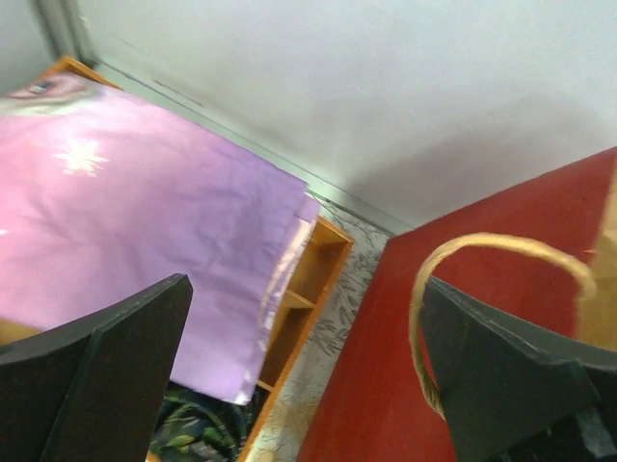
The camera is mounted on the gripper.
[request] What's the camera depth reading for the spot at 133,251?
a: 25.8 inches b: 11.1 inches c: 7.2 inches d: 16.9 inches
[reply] b
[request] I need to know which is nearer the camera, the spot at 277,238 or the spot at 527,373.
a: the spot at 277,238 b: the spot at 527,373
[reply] b
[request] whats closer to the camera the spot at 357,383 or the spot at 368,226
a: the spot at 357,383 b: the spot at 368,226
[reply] a
